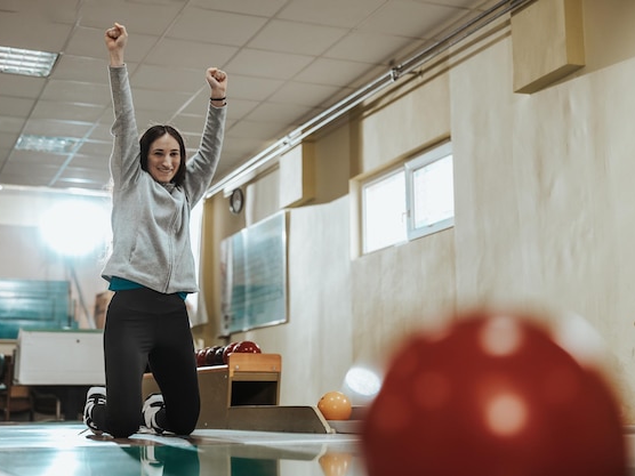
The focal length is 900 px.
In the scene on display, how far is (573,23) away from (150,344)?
3.18 m

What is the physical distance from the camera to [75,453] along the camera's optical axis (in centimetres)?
259

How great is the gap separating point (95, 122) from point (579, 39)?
5045 mm

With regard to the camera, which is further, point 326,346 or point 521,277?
point 326,346

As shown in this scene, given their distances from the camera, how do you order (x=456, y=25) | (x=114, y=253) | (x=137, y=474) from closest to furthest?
(x=137, y=474), (x=114, y=253), (x=456, y=25)

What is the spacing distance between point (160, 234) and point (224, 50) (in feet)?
12.2

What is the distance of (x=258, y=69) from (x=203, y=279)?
4.19 metres

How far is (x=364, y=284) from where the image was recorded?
7.39 m

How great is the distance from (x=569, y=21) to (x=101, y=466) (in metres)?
4.00

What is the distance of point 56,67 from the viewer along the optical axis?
7.18 m

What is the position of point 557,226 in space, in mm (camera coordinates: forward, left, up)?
(5205, -1389, 66)

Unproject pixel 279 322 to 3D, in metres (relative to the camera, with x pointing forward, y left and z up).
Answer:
(8.92, 0.38, -0.84)

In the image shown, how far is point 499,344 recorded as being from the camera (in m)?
0.92

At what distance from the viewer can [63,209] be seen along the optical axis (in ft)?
38.0

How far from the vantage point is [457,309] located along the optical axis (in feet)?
19.8

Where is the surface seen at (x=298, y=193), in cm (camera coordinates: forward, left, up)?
(854, 18, 42)

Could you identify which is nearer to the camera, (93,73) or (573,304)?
(573,304)

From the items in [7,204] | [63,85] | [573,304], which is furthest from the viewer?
[7,204]

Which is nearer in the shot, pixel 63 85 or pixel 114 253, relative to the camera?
pixel 114 253

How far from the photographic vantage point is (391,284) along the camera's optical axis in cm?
699

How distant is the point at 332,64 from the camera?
7.18 m

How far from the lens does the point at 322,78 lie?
24.6ft

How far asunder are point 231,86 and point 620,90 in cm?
374
